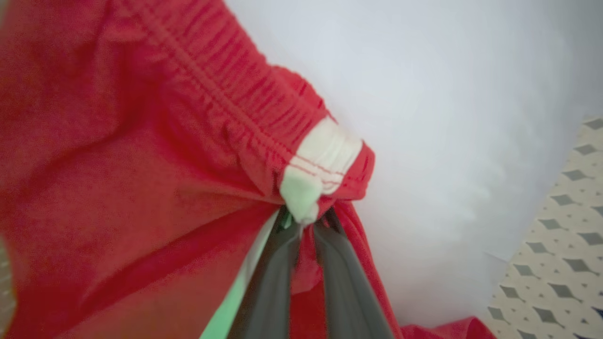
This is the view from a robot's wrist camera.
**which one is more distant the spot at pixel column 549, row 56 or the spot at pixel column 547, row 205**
the spot at pixel column 547, row 205

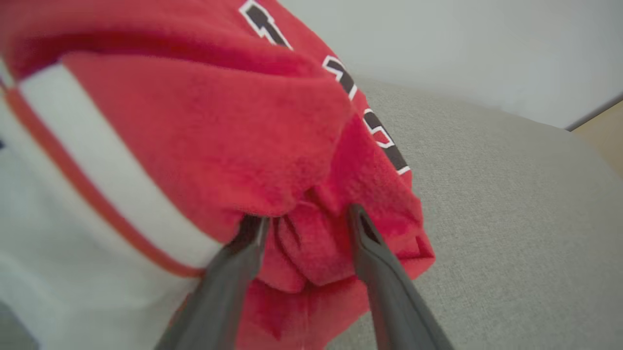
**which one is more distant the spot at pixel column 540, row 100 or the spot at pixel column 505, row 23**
the spot at pixel column 540, row 100

